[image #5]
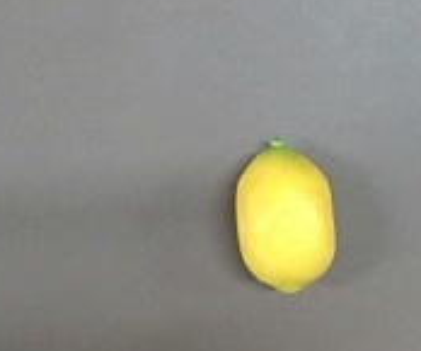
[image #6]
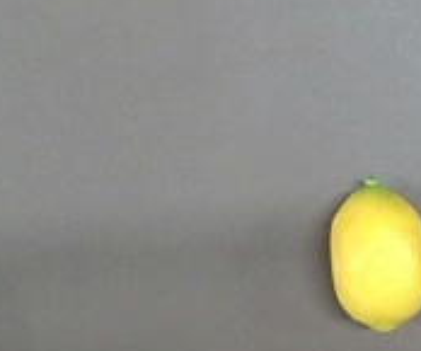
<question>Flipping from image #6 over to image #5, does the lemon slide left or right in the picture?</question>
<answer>Left.</answer>
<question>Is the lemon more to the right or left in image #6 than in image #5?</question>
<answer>Right.</answer>
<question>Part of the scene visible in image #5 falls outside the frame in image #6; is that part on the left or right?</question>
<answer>Right.</answer>
